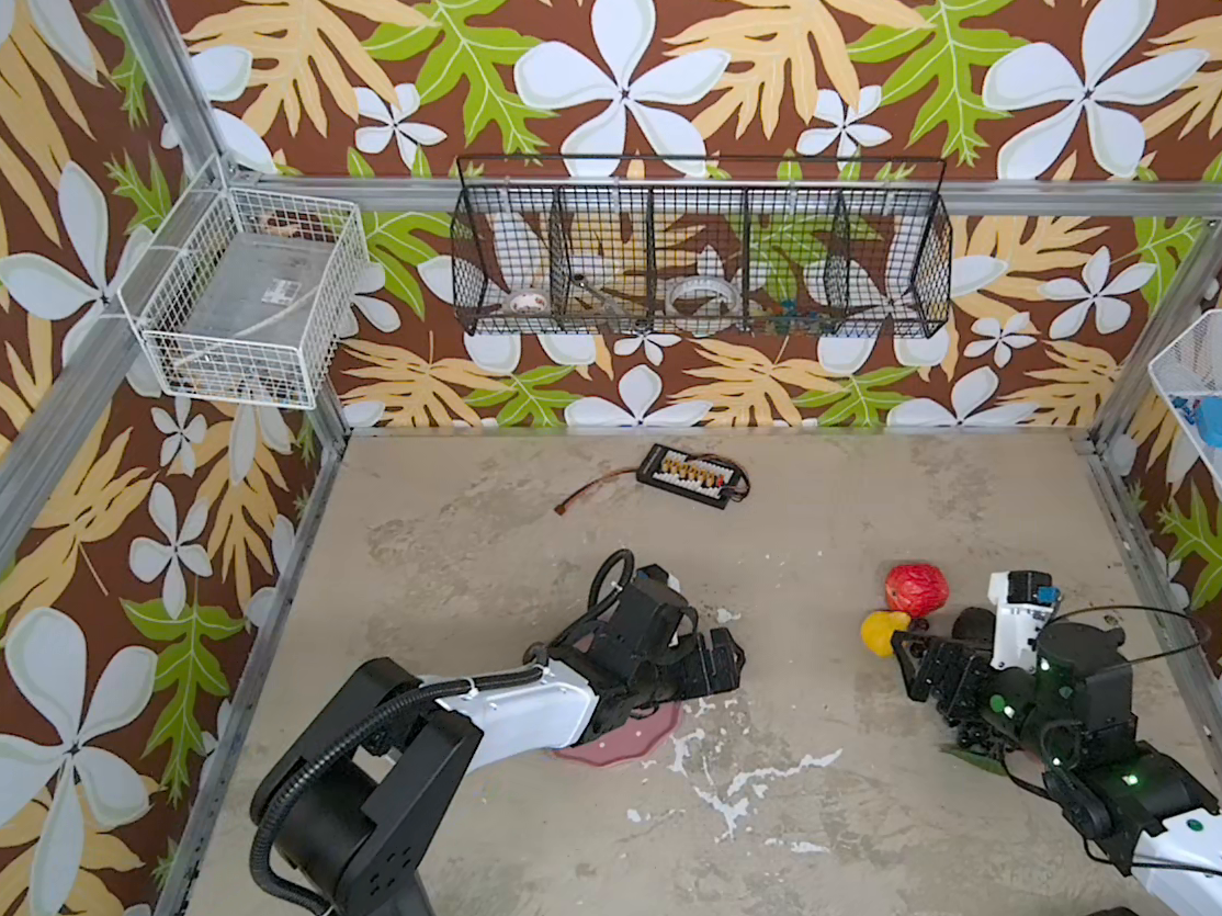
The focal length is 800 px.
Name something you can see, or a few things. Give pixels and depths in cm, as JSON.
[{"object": "red apple", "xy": [920, 589], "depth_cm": 98.1}, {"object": "black wire basket", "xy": [558, 245], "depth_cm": 97.2}, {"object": "white wire basket", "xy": [238, 296], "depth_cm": 86.6}]
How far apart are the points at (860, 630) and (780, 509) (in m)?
0.235
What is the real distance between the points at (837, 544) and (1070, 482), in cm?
38.2
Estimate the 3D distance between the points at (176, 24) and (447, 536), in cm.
63.2
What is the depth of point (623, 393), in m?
1.216
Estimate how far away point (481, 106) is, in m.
0.881
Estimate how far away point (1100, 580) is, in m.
1.070
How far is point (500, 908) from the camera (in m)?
0.815
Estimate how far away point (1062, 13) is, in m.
0.810
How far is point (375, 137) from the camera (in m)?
0.907
